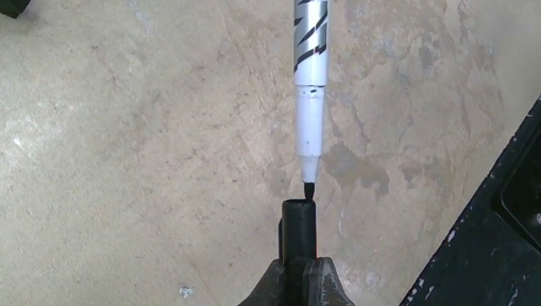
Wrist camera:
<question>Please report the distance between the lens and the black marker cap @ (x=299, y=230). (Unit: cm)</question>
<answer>about 13.7 cm</answer>
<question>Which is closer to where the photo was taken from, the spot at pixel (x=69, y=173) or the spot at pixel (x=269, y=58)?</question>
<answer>the spot at pixel (x=69, y=173)</answer>
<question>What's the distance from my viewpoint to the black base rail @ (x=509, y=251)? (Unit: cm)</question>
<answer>about 30.2 cm</answer>
